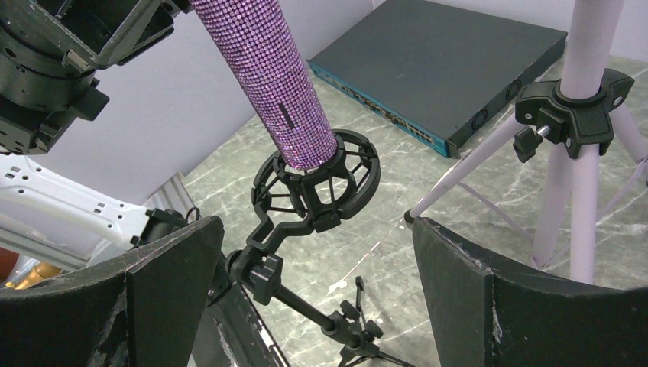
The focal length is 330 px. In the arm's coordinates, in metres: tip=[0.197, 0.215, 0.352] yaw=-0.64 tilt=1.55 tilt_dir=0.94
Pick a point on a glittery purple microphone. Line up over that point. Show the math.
Glittery purple microphone: pixel (246, 24)
Spot straight below the gripper: (435, 363)
Offset right in the image ~ -0.011 m
Offset up in the image ~ 0.077 m
Image right, in the arm's axes = (cos(yaw), sin(yaw)) = (cos(-0.64), sin(-0.64)) = (0.802, -0.597)
Image up, in the arm's axes = (-sin(yaw), cos(yaw)) = (0.597, 0.802)
Move = offset right * image right + offset up * image up = -0.011 * (0.802, -0.597) + 0.077 * (0.597, 0.802) = (0.037, 0.068) m
Target = tip + move = (0.197, 0.215) + (0.037, 0.068) = (0.234, 0.283) m
Distance to move = sqrt(0.037**2 + 0.068**2) = 0.077 m
Lined up already (within 0.02 m)? 0.077 >= 0.02, so no
